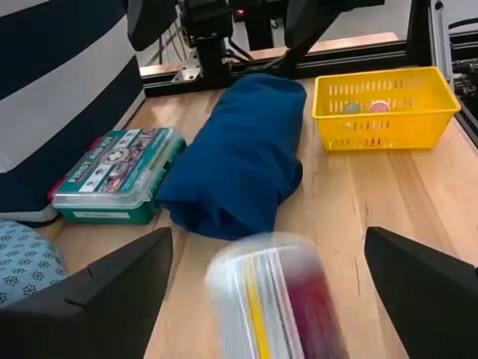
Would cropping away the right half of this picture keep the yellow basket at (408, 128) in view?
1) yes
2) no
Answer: 2
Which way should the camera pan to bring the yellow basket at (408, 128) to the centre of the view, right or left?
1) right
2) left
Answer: 1
